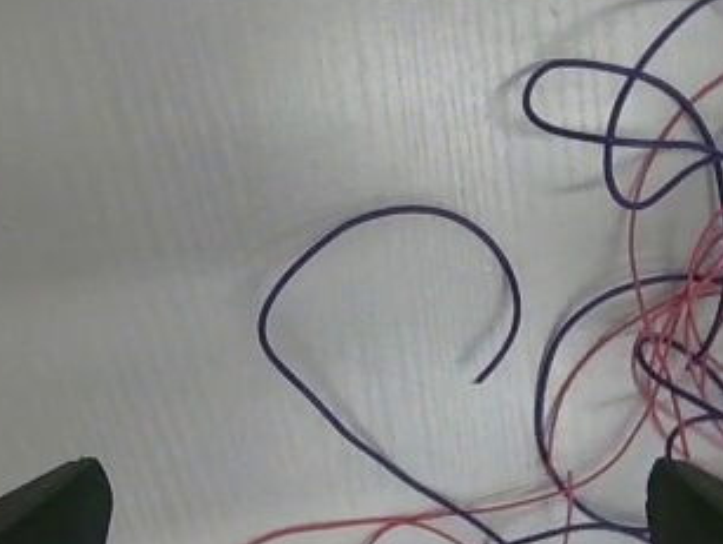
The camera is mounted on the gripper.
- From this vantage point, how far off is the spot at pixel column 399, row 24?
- roughly 233 millimeters
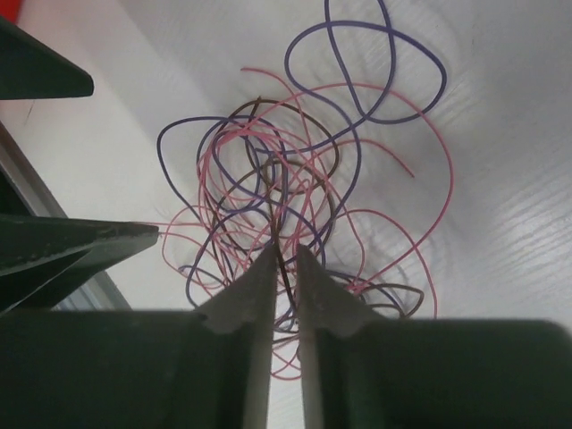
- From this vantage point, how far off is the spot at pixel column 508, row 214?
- roughly 158 millimeters
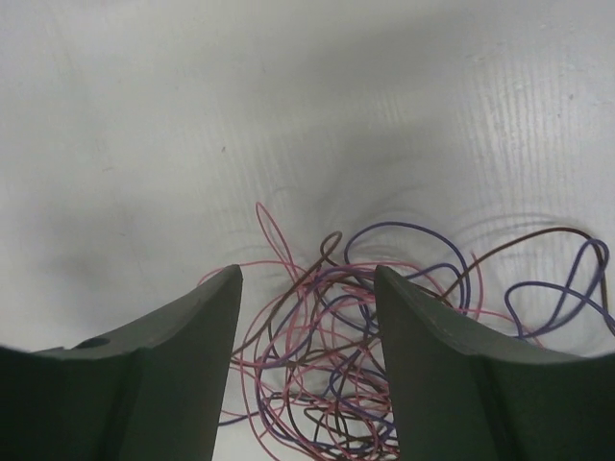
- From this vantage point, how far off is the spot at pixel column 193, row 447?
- roughly 90 millimeters
